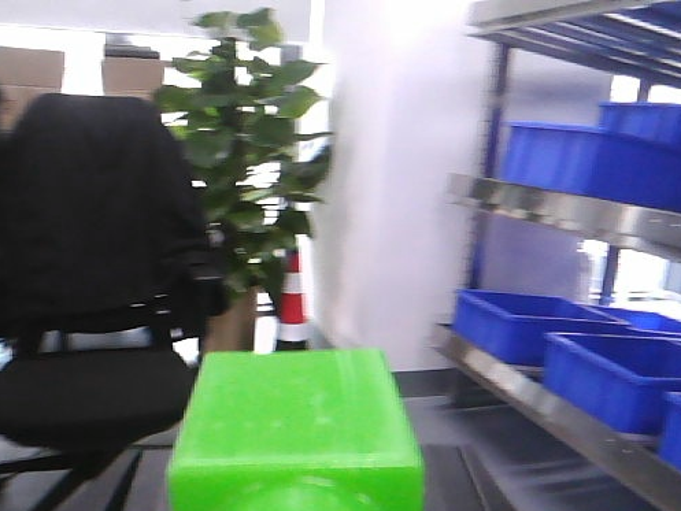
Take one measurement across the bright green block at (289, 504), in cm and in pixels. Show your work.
Actual size ≈ 3.0 cm
Endpoints: (172, 506), (423, 502)
Size in the image = sqrt((423 - 172)^2 + (506 - 502)^2) = 251 px
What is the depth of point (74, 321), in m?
1.90
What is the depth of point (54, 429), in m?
1.61
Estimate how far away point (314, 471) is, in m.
0.08
